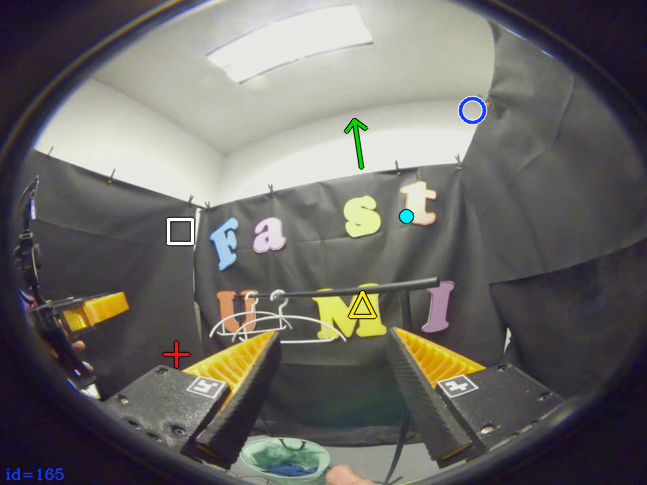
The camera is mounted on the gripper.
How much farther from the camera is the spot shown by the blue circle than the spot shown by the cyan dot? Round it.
The camera's distance to the spot shown by the blue circle is greater than its distance to the spot shown by the cyan dot by 8 in.
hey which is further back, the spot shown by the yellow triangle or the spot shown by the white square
Of the spot shown by the yellow triangle and the spot shown by the white square, the one farther from the camera is the spot shown by the white square.
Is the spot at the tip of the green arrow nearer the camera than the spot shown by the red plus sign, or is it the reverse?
Between the spot at the tip of the green arrow and the spot shown by the red plus sign, the one more in the foreground is the spot shown by the red plus sign.
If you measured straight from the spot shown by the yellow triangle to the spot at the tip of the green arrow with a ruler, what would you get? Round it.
The distance from the spot shown by the yellow triangle to the spot at the tip of the green arrow is 49 in.
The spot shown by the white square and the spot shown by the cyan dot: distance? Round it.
Between the spot shown by the white square and the spot shown by the cyan dot, the distance is 43 in.
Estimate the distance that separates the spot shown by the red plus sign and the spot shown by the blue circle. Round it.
Between the spot shown by the red plus sign and the spot shown by the blue circle, the distance is 94 in.
